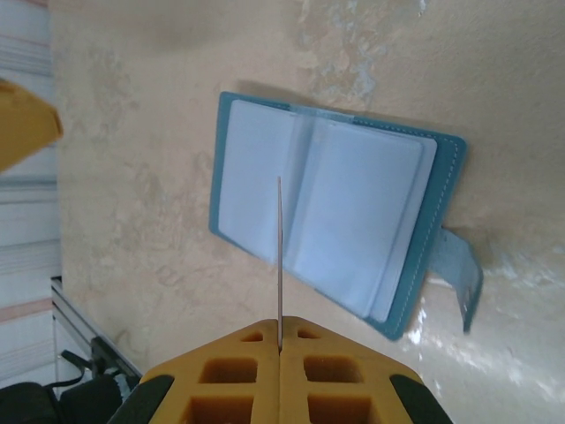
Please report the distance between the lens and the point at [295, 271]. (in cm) 21.5 centimeters
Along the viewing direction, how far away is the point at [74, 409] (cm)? 37.1 centimeters
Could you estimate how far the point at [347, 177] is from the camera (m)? 0.184 meters
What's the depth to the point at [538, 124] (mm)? 134 millimeters
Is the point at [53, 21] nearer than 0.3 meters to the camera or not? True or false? False
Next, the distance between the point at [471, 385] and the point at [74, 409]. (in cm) 39.9 centimeters
